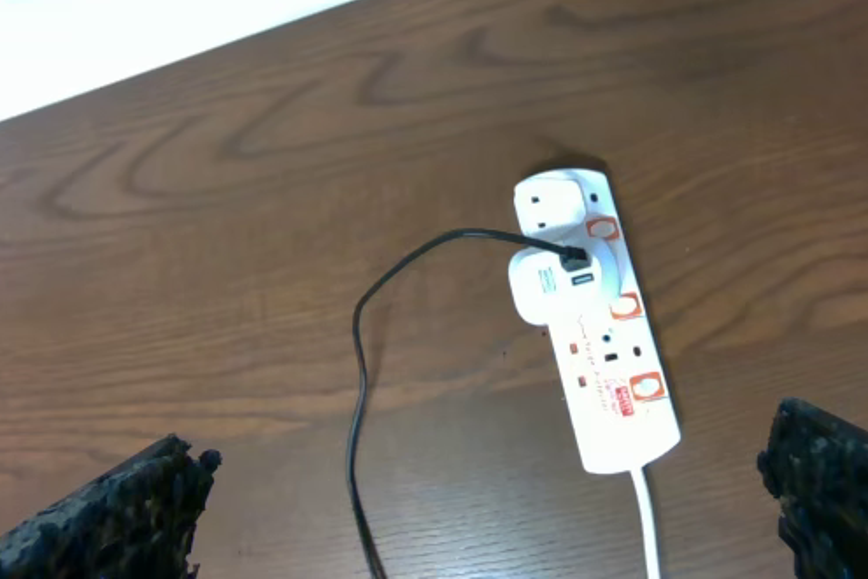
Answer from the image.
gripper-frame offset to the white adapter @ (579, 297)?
Right 7.4 centimeters; down 9.9 centimeters; forward 24.6 centimeters
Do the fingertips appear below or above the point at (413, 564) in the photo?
Above
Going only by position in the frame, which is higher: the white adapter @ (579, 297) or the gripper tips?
The white adapter @ (579, 297)
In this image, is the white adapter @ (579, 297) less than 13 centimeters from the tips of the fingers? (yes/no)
No
